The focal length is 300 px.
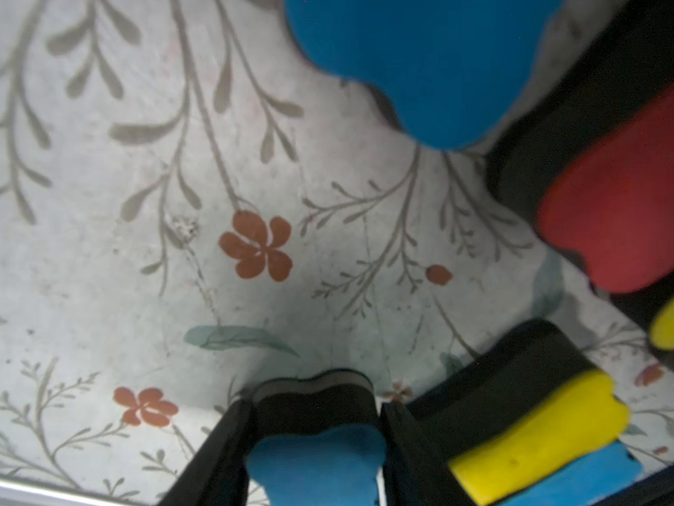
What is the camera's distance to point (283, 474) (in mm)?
84

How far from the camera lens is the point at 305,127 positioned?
6.1cm

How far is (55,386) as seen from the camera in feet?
0.275

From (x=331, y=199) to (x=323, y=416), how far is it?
5.6 centimetres

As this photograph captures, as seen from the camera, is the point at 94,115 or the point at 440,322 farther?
the point at 440,322

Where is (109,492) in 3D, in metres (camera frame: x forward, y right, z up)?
(0.110, -0.085, -0.084)

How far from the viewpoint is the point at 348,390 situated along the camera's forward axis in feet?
0.295

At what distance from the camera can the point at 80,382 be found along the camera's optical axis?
0.276ft

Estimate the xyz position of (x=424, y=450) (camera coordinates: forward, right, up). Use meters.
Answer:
(0.074, 0.021, -0.044)

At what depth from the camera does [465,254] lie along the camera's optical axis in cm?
8.2

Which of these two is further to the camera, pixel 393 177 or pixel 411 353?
pixel 411 353

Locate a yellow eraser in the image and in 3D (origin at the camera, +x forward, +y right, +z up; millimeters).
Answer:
(539,436), at (91, 58, -49)

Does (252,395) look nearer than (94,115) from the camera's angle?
No

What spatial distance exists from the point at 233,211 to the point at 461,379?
3.47 inches

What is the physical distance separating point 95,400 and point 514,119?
133 mm

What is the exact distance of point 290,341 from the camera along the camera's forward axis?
3.43 inches

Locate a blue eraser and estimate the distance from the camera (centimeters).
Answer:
[315, 465], 8.4 centimeters

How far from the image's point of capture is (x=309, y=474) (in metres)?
0.085
